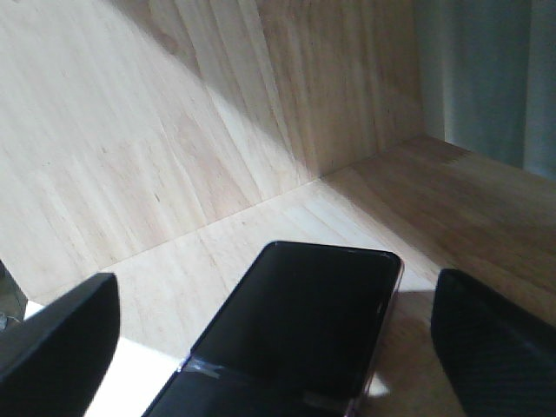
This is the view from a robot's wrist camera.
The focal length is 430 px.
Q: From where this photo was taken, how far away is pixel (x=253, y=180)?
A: 29.0 centimeters
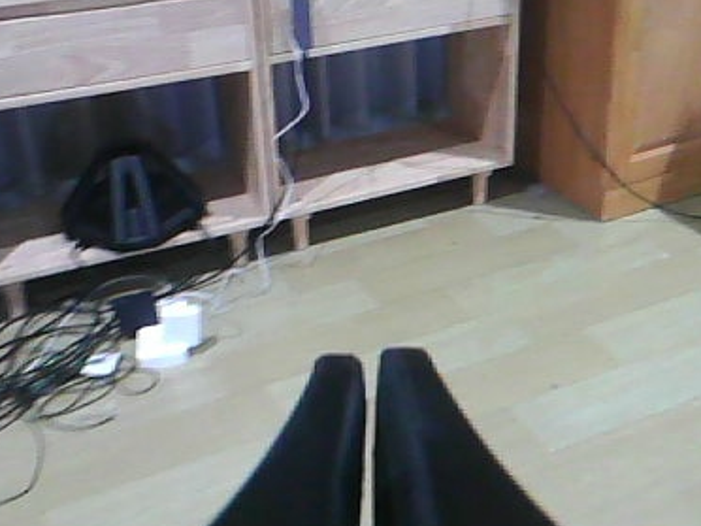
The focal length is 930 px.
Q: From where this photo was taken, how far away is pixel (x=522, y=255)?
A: 196.4 centimeters
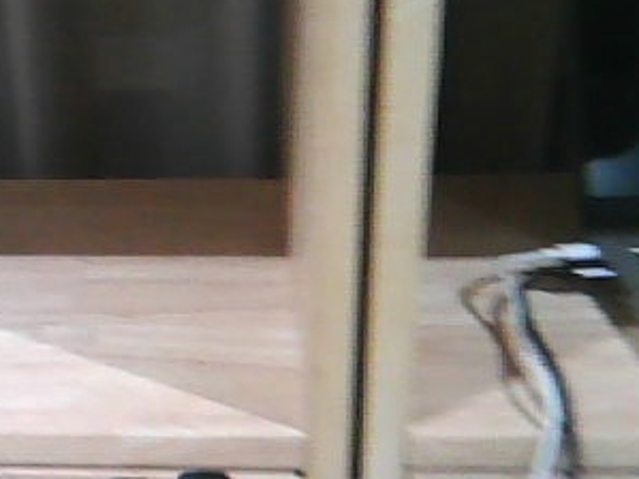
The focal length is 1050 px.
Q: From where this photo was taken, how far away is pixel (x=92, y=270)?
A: 56.4 centimeters
